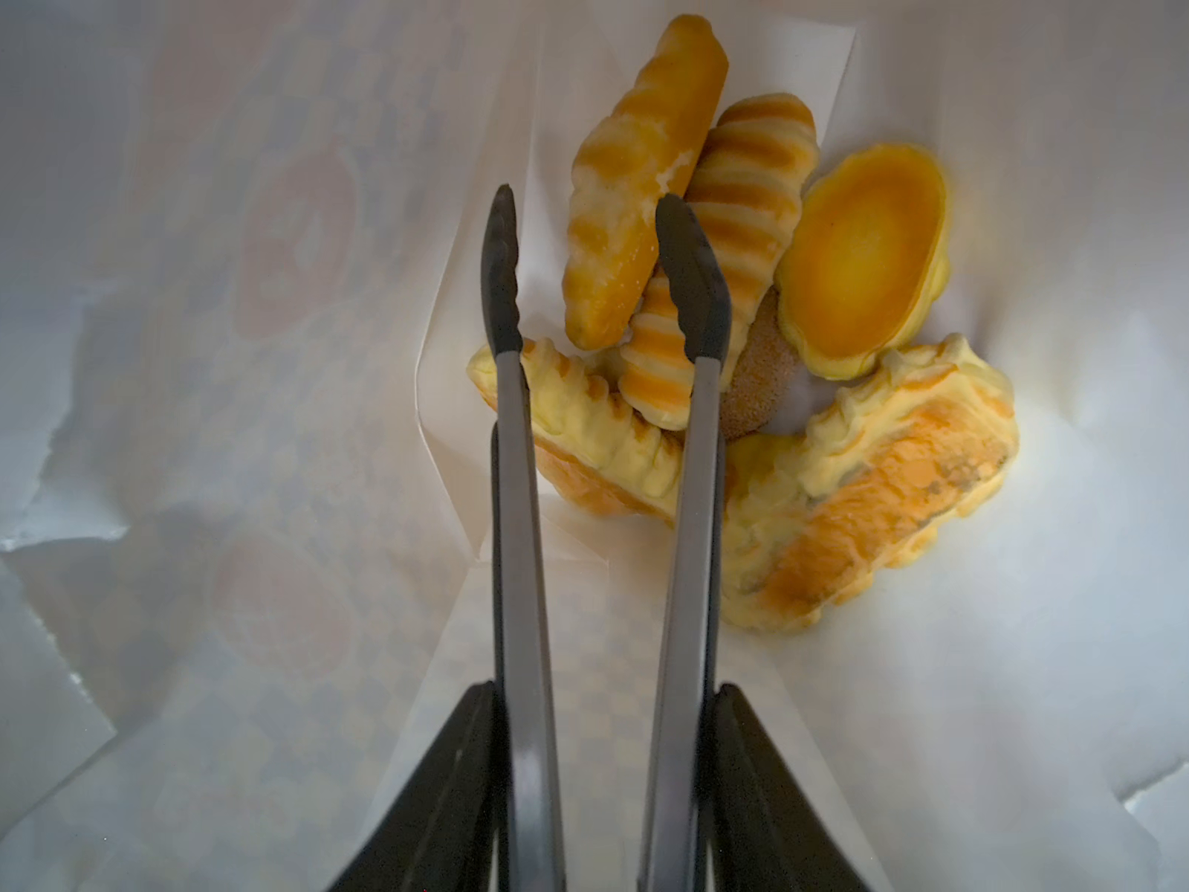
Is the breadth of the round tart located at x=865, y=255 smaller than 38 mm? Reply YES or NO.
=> NO.
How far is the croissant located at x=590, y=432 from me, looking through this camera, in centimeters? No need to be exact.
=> 20 cm.
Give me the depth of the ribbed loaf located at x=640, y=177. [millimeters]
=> 178 mm.
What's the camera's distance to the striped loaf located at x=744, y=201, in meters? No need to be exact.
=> 0.19 m.
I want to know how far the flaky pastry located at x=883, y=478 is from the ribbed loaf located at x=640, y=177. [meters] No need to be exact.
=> 0.13 m.
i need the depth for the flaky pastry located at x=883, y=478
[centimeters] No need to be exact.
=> 17 cm.
